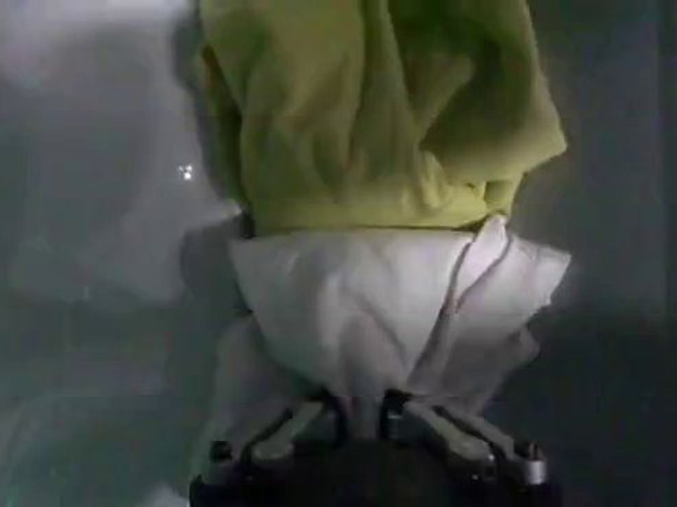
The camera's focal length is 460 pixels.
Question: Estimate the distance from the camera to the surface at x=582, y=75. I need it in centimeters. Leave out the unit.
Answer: 19.9

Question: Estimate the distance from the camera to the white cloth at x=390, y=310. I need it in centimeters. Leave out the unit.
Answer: 14.5

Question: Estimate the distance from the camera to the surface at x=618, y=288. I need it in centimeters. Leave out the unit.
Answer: 20.2

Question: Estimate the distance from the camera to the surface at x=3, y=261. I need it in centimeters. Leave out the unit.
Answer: 14.5

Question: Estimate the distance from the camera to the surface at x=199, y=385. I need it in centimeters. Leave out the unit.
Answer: 16.2

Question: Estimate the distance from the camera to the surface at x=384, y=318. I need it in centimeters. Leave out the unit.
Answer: 14.5

